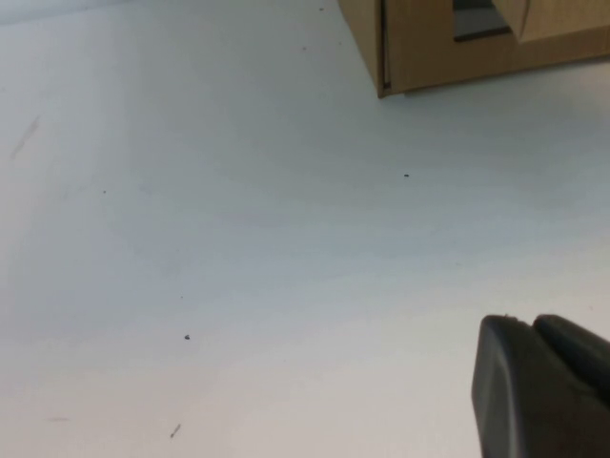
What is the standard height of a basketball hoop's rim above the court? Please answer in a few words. Ten feet, about 3.05 metres
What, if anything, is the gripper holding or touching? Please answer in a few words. Nothing visible
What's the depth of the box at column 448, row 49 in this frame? 396 mm
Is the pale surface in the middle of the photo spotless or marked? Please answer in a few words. Marked with small dark specks
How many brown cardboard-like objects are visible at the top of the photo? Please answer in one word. One
